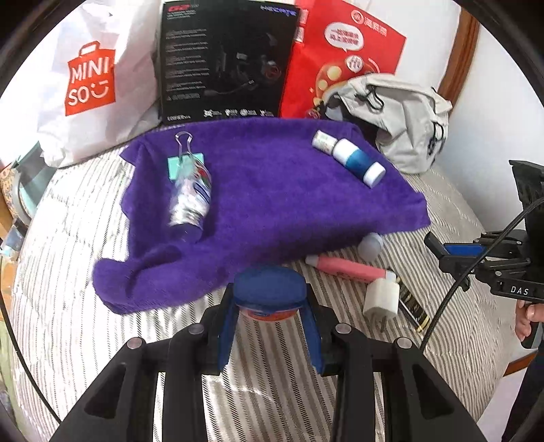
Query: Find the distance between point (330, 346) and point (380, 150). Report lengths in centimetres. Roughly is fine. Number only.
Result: 39
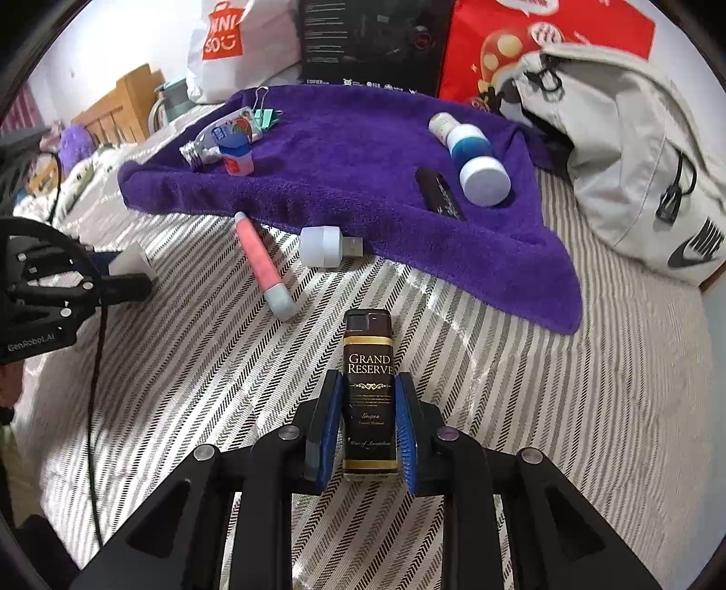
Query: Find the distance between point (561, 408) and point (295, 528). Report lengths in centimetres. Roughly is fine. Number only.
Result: 15
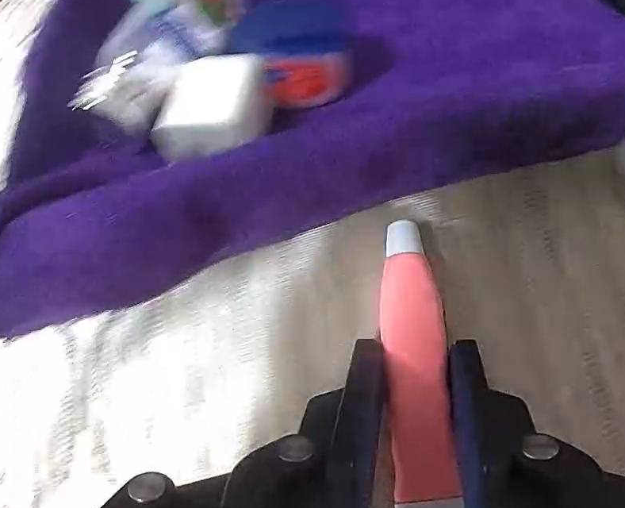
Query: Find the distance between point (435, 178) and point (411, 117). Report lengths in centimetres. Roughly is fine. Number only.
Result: 3
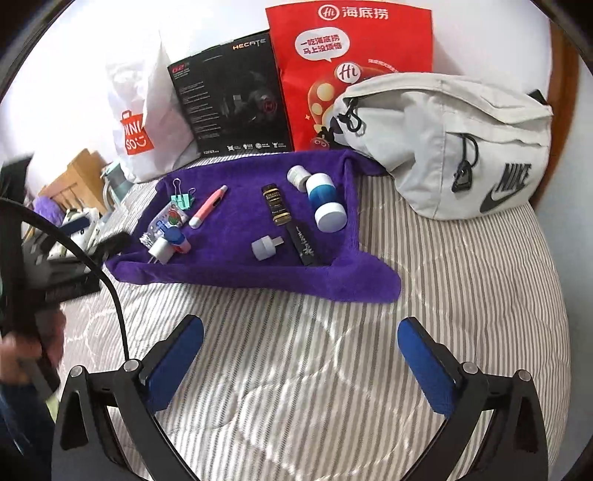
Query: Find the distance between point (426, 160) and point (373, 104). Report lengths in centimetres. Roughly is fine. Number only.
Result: 9
